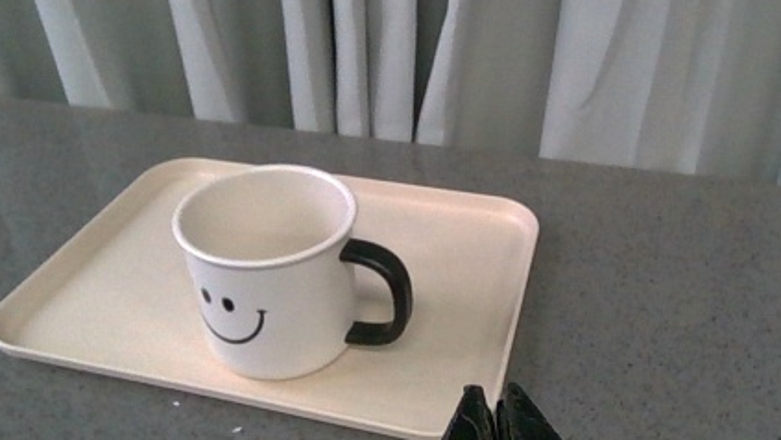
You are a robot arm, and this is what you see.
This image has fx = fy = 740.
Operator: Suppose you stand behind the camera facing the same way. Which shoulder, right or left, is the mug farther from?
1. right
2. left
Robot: 1. right
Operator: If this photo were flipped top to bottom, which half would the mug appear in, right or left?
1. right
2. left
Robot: 2. left
